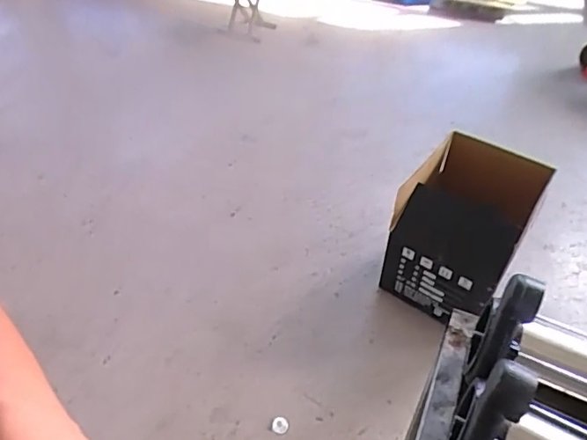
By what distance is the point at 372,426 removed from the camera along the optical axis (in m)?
1.472

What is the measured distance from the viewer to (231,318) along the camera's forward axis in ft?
5.621

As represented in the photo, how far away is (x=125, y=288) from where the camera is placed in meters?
1.812

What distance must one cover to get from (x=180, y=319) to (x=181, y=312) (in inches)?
1.10

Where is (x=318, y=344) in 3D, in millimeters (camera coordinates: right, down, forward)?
(84, 428, 1691)

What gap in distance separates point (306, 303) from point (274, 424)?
1.523 ft

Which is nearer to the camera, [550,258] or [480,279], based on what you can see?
[480,279]

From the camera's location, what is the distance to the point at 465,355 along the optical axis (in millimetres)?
708

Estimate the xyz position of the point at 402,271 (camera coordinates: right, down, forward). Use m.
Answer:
(0.375, 0.177, 1.693)

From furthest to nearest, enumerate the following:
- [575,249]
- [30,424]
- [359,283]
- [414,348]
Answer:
[575,249] → [359,283] → [414,348] → [30,424]

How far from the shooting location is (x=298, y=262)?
6.277ft

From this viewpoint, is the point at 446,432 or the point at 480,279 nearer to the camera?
the point at 446,432

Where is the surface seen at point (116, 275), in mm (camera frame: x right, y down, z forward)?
(-664, 207, 1851)

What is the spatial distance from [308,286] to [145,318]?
0.595m

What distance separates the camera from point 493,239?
146.9 centimetres

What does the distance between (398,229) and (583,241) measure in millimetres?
983

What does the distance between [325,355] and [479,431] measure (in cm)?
116.8

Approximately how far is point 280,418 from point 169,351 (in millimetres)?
429

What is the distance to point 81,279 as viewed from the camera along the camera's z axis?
1867 millimetres

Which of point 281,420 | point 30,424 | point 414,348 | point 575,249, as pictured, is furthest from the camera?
point 575,249

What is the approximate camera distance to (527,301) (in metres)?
0.575

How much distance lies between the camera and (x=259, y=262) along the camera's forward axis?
189.0cm
